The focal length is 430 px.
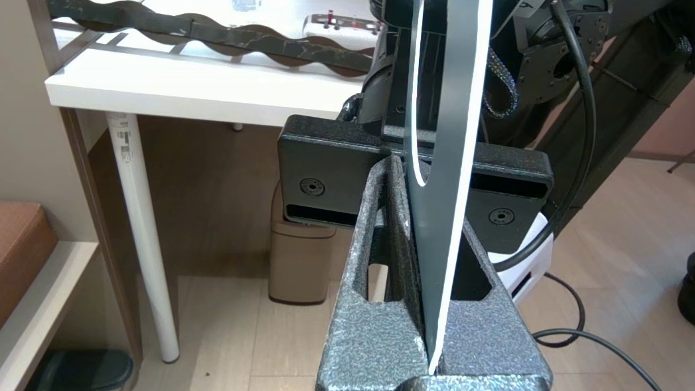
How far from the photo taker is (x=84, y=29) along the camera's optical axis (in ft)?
2.093

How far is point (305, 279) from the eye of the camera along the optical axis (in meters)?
1.111

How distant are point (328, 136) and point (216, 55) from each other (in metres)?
0.556

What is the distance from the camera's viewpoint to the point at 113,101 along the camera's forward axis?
568 millimetres

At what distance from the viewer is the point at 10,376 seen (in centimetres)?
54.7

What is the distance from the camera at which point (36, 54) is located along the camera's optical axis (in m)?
0.539

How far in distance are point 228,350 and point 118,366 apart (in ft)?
0.781

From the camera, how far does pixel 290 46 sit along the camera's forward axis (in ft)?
2.079

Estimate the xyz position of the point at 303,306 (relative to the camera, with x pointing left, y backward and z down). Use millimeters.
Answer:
(119, -1177, 300)

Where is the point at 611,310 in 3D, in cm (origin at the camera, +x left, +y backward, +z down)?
(-84.3, -134.2, 36.7)

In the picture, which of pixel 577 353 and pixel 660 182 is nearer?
pixel 577 353

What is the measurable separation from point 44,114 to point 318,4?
50.5 cm

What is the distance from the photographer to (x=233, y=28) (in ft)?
2.073

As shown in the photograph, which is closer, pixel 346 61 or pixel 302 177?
pixel 302 177

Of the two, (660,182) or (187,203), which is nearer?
(187,203)

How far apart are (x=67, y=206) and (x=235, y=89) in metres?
0.333

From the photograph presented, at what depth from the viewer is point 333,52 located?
63.6cm

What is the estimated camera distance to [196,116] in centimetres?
58.3

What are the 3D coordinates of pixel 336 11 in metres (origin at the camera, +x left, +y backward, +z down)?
(0.020, -0.810, -0.346)

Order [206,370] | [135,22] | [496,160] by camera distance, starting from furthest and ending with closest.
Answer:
[206,370]
[135,22]
[496,160]

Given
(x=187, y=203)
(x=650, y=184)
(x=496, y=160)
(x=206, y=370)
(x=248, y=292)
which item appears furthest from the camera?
(x=650, y=184)

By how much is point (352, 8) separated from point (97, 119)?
0.499 metres

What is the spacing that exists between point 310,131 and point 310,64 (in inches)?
20.18
